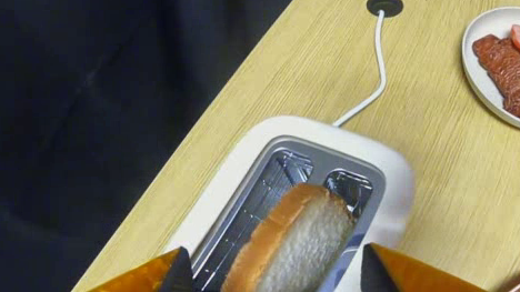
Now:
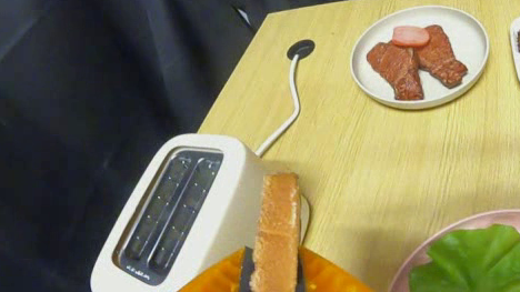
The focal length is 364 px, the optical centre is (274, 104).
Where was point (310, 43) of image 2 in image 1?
[397, 1]
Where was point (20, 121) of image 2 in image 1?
out of view
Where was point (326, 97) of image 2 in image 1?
[419, 77]
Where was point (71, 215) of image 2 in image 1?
[38, 139]
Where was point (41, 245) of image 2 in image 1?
out of view
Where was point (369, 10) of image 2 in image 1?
out of view
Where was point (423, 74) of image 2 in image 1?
out of view
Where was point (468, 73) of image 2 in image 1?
out of view
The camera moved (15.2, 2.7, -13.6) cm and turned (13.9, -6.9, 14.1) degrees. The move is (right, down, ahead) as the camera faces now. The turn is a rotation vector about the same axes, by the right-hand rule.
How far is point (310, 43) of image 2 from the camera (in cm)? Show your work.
Match in image 1: (397, 1)
Lens distortion: too large to triangulate
Depth by eye ≈ 66.0 cm
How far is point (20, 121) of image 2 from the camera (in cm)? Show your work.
Match in image 1: out of view, so can't triangulate
Depth by eye ≈ 71.2 cm
